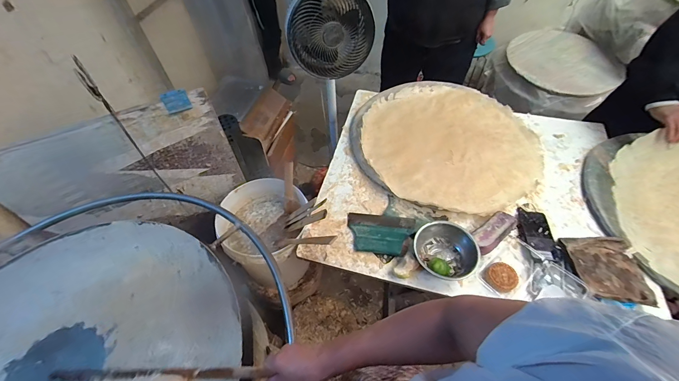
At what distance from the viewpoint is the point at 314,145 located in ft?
6.90

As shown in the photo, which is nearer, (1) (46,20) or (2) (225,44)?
(1) (46,20)

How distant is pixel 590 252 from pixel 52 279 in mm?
1277

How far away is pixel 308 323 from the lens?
114.5 cm

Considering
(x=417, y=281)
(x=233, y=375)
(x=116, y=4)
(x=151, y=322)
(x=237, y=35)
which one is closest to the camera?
(x=233, y=375)

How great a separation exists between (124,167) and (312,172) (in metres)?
1.11

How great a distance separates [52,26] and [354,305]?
1.47 meters

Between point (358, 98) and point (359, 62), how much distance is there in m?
0.20

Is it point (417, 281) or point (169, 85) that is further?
point (169, 85)

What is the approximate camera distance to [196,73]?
149.9cm

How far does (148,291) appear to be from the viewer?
0.61 metres

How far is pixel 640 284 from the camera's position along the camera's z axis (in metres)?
0.76

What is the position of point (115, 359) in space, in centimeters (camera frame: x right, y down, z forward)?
(-39.6, 29.9, 53.2)

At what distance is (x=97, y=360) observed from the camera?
1.738 ft

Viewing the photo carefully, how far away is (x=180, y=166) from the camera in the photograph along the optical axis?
0.98m

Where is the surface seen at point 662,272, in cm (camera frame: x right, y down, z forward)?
(81.5, 20.7, 75.7)

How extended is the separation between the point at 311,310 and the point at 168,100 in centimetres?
87.4

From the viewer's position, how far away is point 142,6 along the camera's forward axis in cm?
110.8

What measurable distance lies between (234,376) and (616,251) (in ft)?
3.22

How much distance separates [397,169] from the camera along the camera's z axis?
98.4 cm

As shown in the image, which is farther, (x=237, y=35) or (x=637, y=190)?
(x=237, y=35)

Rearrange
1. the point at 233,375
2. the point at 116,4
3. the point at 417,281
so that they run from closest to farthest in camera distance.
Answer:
the point at 233,375 → the point at 417,281 → the point at 116,4

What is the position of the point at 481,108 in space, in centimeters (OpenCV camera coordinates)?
(54.5, -31.5, 115.7)
